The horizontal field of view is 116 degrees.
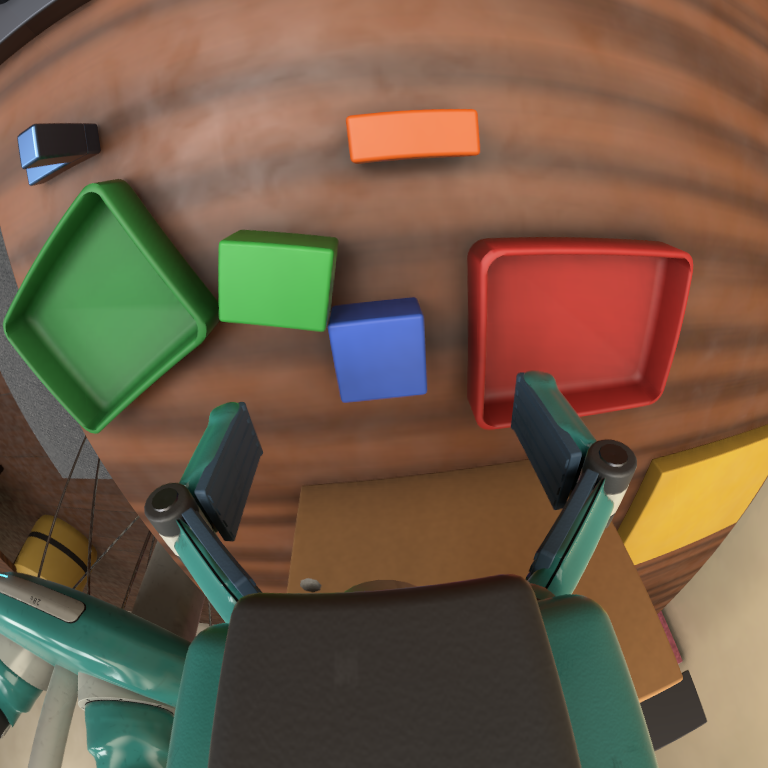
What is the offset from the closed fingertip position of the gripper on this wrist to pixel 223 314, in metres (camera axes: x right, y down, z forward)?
(-0.072, -0.042, 0.022)

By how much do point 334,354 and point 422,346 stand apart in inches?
1.63

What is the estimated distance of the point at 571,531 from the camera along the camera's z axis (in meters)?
0.072

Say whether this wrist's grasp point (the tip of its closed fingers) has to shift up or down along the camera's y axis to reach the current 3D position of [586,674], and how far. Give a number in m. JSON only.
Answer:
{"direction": "down", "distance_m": 0.029}

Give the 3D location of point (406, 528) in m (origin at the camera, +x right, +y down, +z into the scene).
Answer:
(0.014, 0.088, 0.219)

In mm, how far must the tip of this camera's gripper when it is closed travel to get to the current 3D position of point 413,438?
108

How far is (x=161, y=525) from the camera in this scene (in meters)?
0.084

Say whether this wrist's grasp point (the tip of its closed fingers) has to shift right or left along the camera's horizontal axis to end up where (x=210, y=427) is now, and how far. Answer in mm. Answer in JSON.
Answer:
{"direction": "left", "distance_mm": 58}

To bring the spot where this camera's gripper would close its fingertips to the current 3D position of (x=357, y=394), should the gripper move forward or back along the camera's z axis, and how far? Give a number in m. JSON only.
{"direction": "forward", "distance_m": 0.053}

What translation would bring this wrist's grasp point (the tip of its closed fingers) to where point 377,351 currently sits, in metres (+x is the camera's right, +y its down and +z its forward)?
(-0.003, -0.026, 0.041)

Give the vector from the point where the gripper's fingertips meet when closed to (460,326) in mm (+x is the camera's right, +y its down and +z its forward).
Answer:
(41, -42, 64)

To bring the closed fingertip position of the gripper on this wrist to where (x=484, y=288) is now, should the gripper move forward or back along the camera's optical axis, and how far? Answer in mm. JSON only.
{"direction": "forward", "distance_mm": 24}

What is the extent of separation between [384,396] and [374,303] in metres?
0.047

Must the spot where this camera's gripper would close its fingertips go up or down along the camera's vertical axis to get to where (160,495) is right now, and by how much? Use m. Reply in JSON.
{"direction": "down", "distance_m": 0.020}

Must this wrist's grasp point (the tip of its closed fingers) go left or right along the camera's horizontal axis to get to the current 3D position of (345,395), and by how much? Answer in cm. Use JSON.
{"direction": "left", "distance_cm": 1.9}

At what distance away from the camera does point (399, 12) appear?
11.2 centimetres

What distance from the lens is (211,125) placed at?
137mm

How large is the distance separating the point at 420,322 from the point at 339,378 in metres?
0.048

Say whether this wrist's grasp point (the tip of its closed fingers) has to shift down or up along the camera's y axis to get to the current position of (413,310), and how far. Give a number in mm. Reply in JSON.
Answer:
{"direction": "up", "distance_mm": 45}

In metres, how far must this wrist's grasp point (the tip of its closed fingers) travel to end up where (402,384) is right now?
0.053
